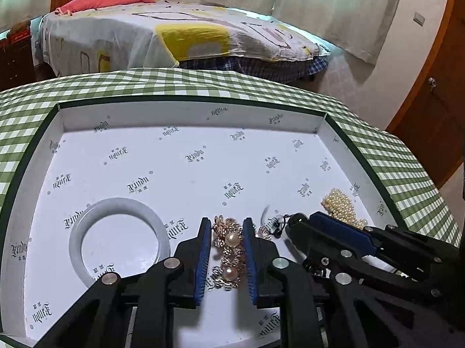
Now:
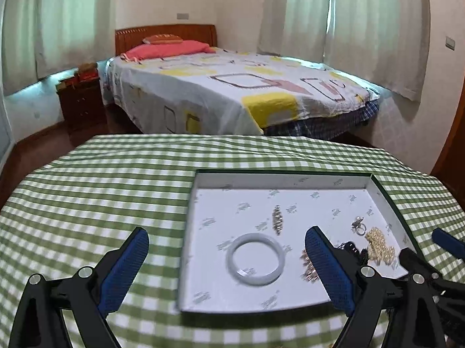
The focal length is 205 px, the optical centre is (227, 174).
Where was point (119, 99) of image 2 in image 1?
[47, 56]
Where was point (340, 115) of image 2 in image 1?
[284, 62]
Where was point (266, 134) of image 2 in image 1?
[183, 67]
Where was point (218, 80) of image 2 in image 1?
[138, 15]
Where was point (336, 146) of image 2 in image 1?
[276, 85]
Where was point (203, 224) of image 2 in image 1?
[54, 185]
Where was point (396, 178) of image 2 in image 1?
[355, 128]
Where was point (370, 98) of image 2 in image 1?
[320, 53]
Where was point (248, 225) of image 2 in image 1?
[119, 184]
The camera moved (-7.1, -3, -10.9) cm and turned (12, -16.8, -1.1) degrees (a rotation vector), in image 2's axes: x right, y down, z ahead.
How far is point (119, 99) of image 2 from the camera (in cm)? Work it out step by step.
Match in image 1: (47, 56)
Lens distortion: too large to triangulate
Depth by eye ~ 146.1 cm
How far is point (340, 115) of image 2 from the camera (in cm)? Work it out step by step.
Match in image 1: (284, 62)
Lens distortion: too large to triangulate
Depth by eye ~ 85.9 cm
